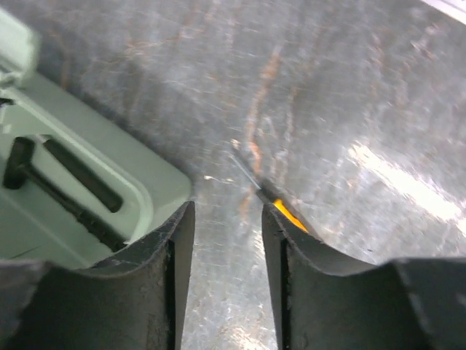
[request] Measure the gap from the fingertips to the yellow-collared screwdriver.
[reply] Approximately 140 mm
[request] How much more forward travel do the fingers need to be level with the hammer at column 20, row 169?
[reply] Approximately 162 mm
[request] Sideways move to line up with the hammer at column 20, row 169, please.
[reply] Left: 272 mm
